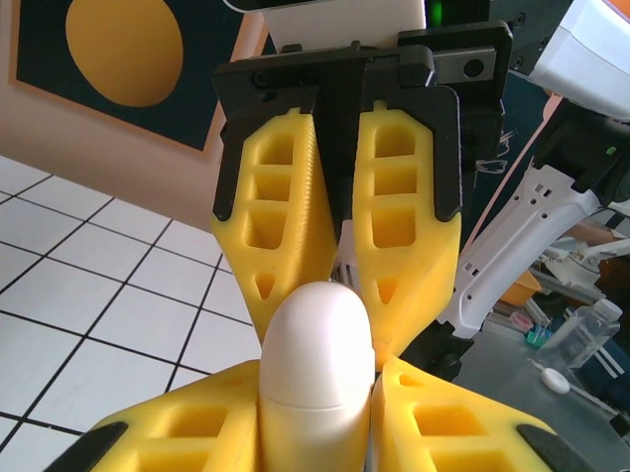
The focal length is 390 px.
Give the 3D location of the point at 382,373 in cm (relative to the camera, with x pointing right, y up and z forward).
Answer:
(1.4, -2.8, 8.1)

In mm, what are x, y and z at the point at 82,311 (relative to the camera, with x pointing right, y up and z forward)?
(-260, -85, 434)

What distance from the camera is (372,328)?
8.7cm

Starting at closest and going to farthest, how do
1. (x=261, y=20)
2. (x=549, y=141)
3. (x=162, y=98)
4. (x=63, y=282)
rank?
(x=549, y=141), (x=63, y=282), (x=261, y=20), (x=162, y=98)

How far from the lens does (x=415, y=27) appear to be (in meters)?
0.128

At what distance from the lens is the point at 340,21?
0.129m

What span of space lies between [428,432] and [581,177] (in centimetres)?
38.5

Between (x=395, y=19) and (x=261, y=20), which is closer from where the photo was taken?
(x=395, y=19)

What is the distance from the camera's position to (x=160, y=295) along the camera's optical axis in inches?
19.92

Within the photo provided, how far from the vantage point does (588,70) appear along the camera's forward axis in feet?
0.883

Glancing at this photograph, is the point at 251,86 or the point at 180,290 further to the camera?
the point at 180,290

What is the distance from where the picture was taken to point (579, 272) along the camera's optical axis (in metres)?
1.108

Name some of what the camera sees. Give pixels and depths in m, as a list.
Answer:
- white egg-shaped charging case [316,346]: 0.068 m

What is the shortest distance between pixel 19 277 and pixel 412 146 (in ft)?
1.629

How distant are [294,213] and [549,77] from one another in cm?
24.4

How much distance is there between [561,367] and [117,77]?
0.965 m

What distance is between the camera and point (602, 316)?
0.718 m

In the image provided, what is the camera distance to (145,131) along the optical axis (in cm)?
66.6
